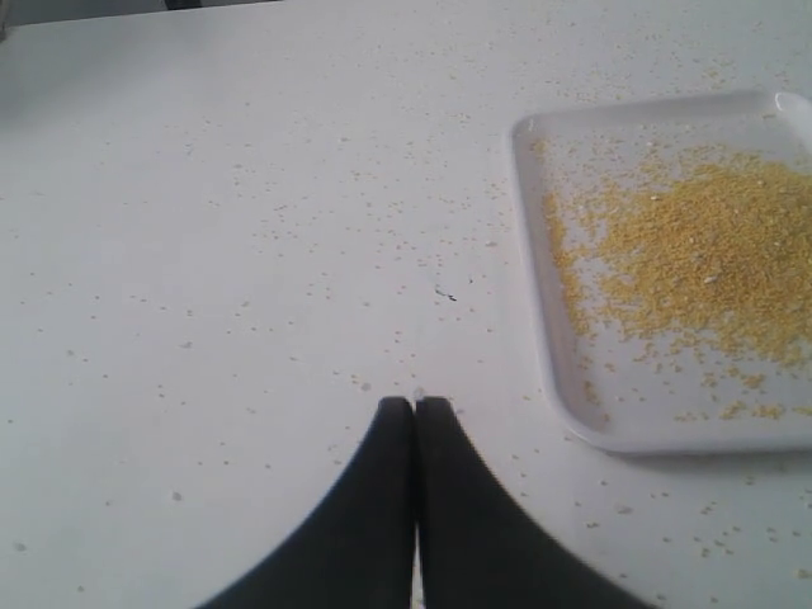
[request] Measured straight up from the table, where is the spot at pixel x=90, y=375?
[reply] 0.000 meters.
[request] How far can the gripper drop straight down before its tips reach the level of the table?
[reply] 0.130 meters.
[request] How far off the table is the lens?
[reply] 0.236 meters.
